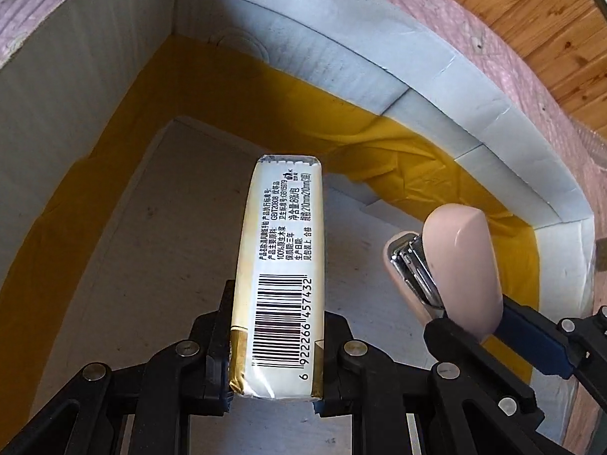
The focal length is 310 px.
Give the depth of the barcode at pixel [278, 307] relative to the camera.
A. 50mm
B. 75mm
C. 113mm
B
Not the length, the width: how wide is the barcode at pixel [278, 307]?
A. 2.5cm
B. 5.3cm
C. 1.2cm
C
